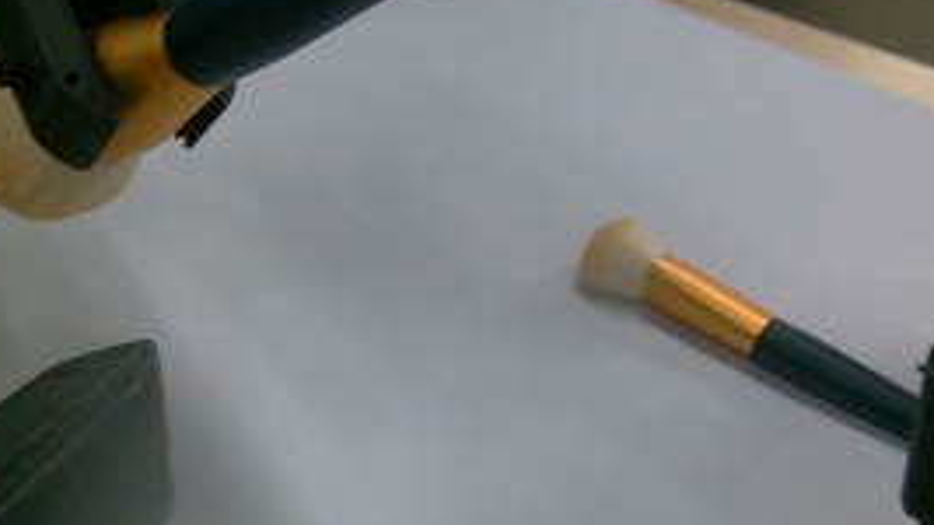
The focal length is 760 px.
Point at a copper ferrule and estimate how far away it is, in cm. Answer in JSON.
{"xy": [687, 295], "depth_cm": 27.2}
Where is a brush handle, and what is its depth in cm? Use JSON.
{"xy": [260, 12], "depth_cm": 13.2}
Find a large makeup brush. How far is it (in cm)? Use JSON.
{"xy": [624, 271], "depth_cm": 28.2}
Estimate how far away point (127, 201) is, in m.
0.361
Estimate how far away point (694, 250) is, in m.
0.318
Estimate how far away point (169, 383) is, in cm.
26.8
